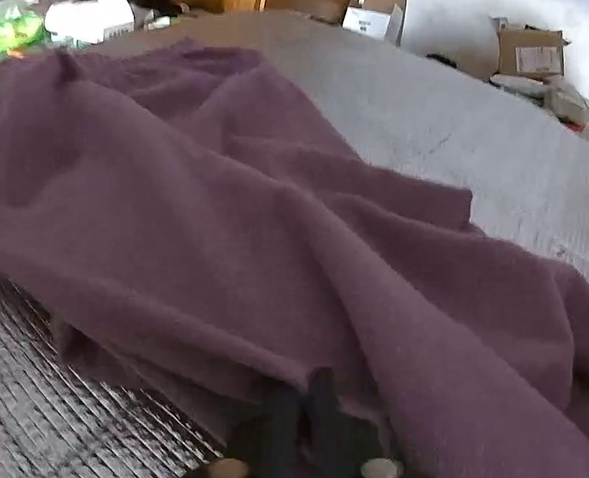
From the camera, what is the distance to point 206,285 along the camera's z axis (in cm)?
14.5

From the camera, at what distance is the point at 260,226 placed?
0.530 feet

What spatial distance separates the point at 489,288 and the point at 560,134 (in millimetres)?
413

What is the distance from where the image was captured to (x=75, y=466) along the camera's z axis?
0.117m

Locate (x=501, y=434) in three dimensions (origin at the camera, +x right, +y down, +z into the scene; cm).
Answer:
(6.2, 5.8, 11.4)

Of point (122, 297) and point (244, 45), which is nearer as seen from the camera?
point (122, 297)

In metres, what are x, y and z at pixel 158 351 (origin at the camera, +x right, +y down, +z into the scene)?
(-0.042, 0.034, 0.129)

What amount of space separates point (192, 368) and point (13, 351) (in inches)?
3.12

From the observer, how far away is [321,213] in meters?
0.160

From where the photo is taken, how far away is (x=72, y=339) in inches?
5.70

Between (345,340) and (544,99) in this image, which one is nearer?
(345,340)

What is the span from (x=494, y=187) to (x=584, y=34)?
1.164 meters

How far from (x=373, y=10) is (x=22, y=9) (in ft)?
3.402

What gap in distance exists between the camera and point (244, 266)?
0.496 ft

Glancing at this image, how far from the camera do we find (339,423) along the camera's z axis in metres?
0.092

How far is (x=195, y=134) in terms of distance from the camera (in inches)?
8.92

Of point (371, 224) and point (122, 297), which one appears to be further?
point (371, 224)

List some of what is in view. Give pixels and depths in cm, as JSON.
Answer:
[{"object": "purple garment", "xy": [235, 219], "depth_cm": 16.3}]
